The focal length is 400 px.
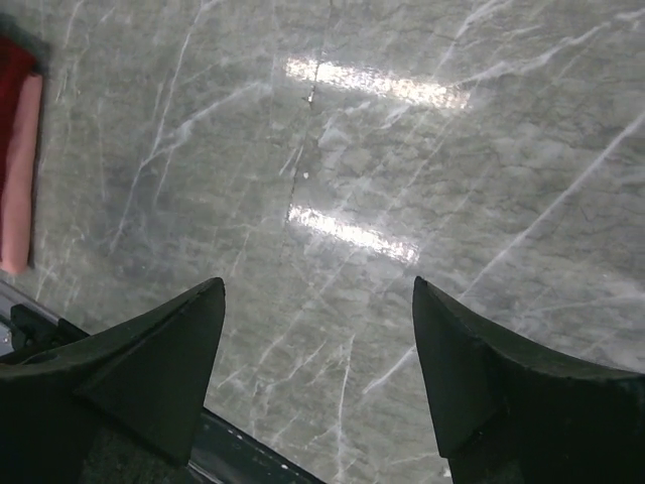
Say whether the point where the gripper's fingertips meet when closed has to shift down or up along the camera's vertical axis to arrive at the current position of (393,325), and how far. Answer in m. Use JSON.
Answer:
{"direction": "down", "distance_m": 0.044}

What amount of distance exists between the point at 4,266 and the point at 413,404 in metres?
0.48

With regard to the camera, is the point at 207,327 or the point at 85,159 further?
the point at 85,159

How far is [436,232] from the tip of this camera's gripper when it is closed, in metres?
0.14

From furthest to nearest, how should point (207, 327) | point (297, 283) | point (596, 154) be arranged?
point (297, 283)
point (596, 154)
point (207, 327)

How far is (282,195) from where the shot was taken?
308 mm

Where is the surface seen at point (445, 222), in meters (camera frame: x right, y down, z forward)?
(0.075, -0.012, 0.258)

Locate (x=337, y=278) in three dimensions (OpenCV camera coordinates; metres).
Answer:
(0.005, 0.029, 0.301)

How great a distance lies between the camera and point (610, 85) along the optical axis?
8.17 inches

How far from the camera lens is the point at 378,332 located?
0.967 ft

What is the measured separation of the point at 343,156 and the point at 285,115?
0.06m

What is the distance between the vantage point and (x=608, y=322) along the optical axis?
0.751 ft

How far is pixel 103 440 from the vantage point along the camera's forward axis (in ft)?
0.24

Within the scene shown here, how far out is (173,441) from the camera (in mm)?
103

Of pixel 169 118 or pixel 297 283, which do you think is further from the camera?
pixel 169 118

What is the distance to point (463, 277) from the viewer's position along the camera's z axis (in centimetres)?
26.0

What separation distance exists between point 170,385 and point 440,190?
203 millimetres

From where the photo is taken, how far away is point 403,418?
300 mm

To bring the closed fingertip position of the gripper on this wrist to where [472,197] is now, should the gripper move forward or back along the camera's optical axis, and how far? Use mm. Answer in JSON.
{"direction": "forward", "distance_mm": 99}

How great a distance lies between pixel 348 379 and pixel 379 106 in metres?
0.21

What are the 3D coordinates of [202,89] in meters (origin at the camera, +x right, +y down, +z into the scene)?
(-0.105, -0.123, 0.321)

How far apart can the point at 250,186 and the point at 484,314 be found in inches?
7.81

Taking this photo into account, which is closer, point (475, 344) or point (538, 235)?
point (475, 344)

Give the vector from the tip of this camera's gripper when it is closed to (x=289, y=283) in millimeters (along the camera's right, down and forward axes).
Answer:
(-28, 17, 172)

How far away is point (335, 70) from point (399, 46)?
0.05m

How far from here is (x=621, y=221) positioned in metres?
0.22

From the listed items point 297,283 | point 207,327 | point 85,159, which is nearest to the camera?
point 207,327
